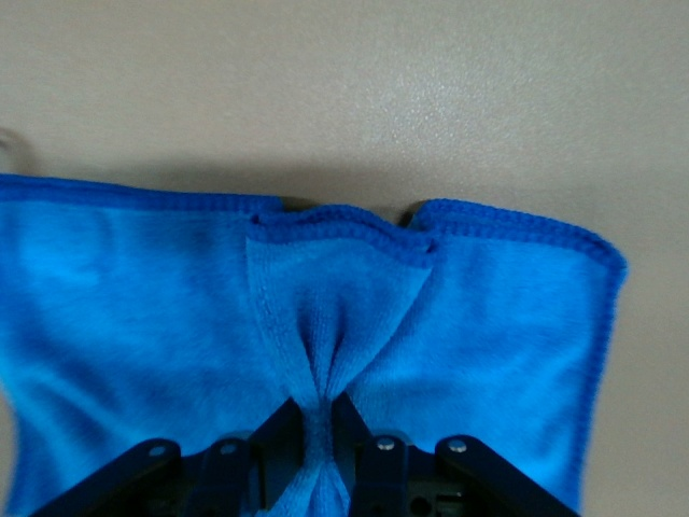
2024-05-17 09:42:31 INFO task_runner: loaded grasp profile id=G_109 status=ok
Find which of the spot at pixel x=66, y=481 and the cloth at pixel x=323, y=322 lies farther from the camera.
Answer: spot at pixel x=66, y=481
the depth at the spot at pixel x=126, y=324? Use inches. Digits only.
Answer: 6.0
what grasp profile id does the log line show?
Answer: the log line shows grasp profile id G_109.
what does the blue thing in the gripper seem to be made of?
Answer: soft, fuzzy fabric, maybe microfiber
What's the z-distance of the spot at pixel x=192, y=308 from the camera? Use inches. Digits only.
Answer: 6.0
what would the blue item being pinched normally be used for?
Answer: it's normally used for wiping or drying things.
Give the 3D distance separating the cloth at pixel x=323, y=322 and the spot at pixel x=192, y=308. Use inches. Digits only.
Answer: 2.0
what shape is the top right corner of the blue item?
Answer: it's a rounded corner.
